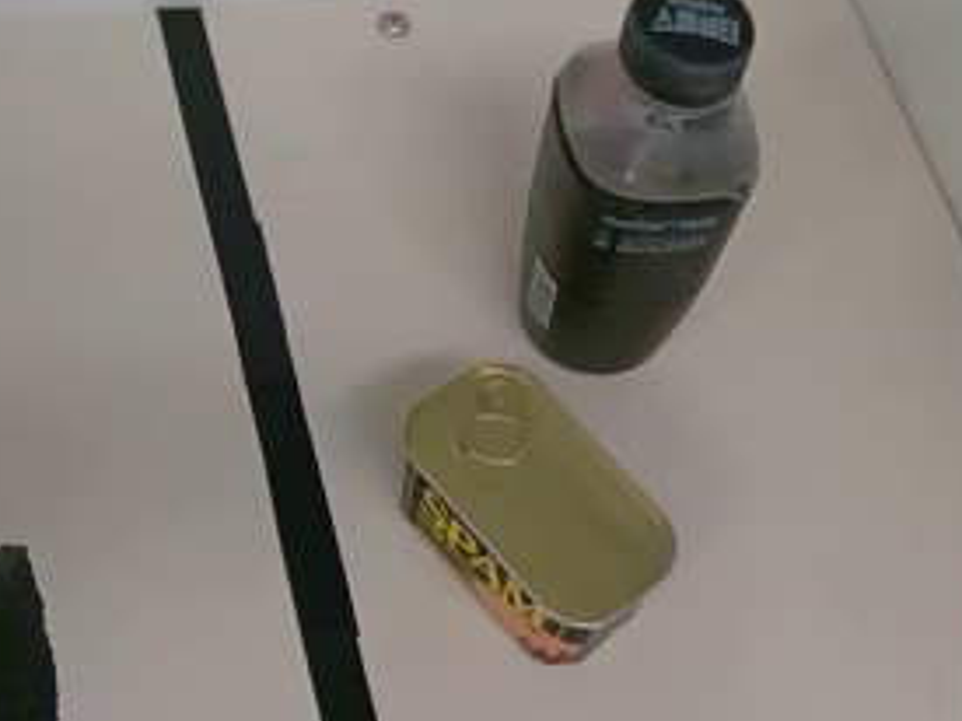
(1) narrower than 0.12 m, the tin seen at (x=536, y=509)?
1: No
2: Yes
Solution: 2
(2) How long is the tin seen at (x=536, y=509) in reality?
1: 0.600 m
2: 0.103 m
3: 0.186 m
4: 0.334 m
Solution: 2
